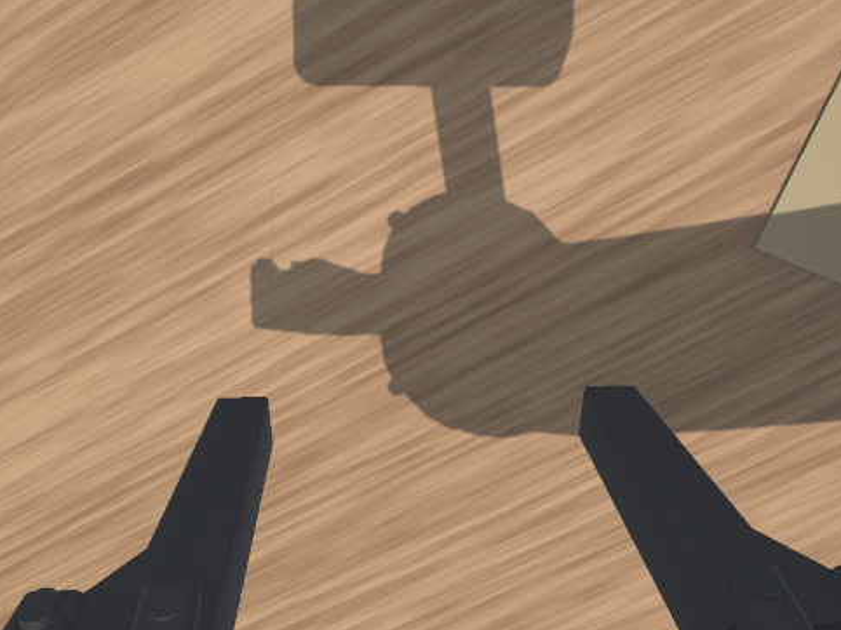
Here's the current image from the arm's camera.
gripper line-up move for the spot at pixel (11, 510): 13 centimetres to the left, then 9 centimetres down
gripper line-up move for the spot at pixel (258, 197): 4 centimetres to the left, then 2 centimetres up
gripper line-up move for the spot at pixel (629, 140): 7 centimetres to the right, then 4 centimetres up
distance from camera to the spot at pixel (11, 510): 20 centimetres
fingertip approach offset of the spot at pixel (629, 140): 8 centimetres
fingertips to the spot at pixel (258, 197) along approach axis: 9 centimetres
